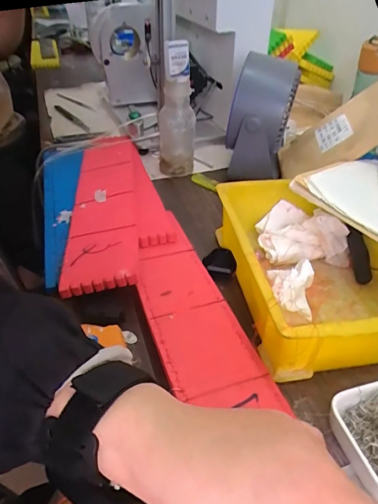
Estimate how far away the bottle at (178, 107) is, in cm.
60.4
